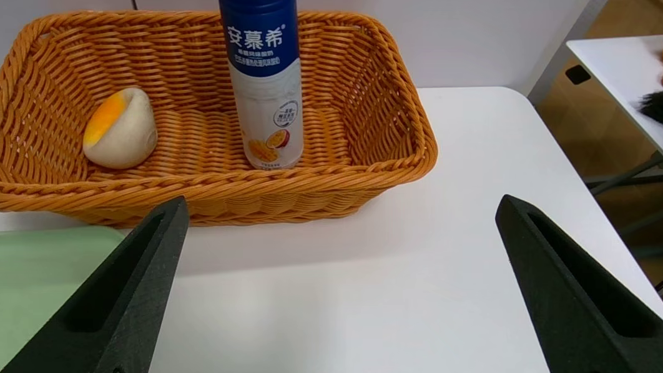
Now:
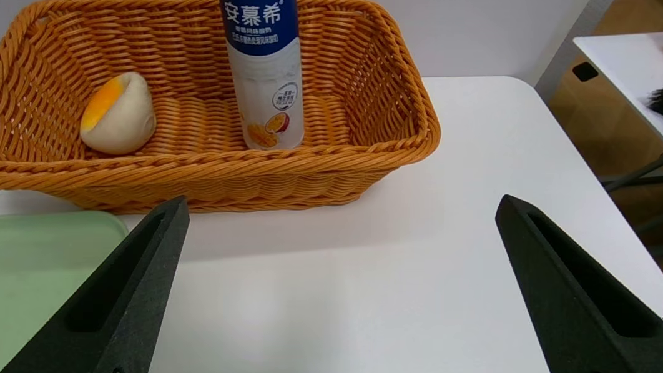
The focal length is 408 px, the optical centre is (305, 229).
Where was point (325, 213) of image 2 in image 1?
[325, 226]
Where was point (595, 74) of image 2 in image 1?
[587, 77]
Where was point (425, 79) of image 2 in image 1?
[421, 92]
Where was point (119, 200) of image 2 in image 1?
[123, 215]
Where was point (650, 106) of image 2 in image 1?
[641, 110]
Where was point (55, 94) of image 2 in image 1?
[58, 109]
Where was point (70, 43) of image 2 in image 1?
[72, 58]
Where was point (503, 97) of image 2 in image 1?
[498, 107]
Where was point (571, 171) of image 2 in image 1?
[564, 182]
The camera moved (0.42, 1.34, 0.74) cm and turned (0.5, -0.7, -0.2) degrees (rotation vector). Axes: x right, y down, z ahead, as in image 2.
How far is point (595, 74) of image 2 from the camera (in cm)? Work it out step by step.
Match in image 1: (587, 77)
Lens distortion: small
Without the rotation = (587, 77) rotated by (-0.5, 0.7, 0.2) degrees = (594, 81)
Shift in y = 81 - 74 = 7 px, too small to triangulate
Depth by eye ~ 101.4 cm
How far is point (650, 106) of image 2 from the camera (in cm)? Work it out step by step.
Match in image 1: (641, 110)
Lens distortion: small
Without the rotation = (641, 110) rotated by (-0.5, 0.7, 0.2) degrees = (649, 114)
Shift in y = 114 - 106 = 8 px, too small to triangulate
Depth by eye ~ 85.1 cm
